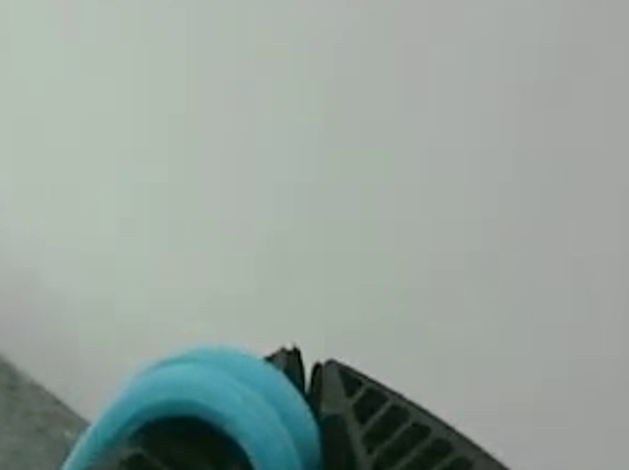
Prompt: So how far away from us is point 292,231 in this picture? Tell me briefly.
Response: The distance from the camera to point 292,231 is 0.496 m.

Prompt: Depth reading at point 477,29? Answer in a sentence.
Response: From the viewpoint of this photo, point 477,29 is 0.414 m away.

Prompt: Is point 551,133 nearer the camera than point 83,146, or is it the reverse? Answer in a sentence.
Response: Of point 551,133 and point 83,146, the camera is closer to point 551,133.

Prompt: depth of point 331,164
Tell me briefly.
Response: The image puts point 331,164 at a depth of 0.473 m.

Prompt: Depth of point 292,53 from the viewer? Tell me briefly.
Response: The distance from the camera to point 292,53 is 0.468 m.

